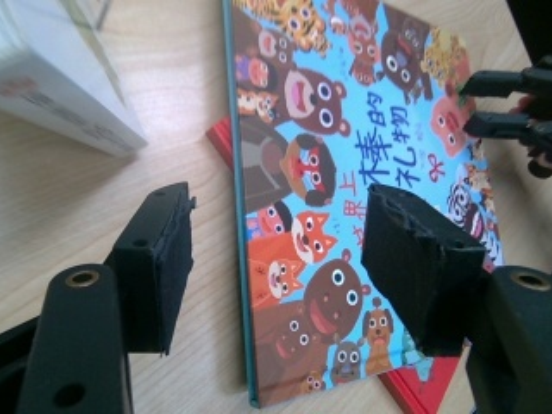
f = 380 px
(1) Of the two, point x=359, y=373 and point x=12, y=352, which one is farther back?
a) point x=359, y=373 b) point x=12, y=352
Solution: a) point x=359, y=373
(2) How far is point x=264, y=318 from me, looking through this camera?
a) 3 centimeters b) 10 centimeters c) 19 centimeters d) 6 centimeters
Solution: c) 19 centimeters
(3) point x=509, y=54 or point x=338, y=266 nearer to camera
a) point x=509, y=54 b) point x=338, y=266
Solution: b) point x=338, y=266
(4) Work out how far point x=366, y=390 is from the camera's viewpoint.
a) 25 centimeters b) 18 centimeters
Solution: a) 25 centimeters
(5) Depth to point x=50, y=80, please.
a) 29 centimeters b) 7 centimeters c) 14 centimeters d) 3 centimeters
Solution: b) 7 centimeters
(6) What is the true 3D distance from point x=12, y=352 to point x=509, y=54?
a) 123 centimeters b) 57 centimeters
Solution: b) 57 centimeters
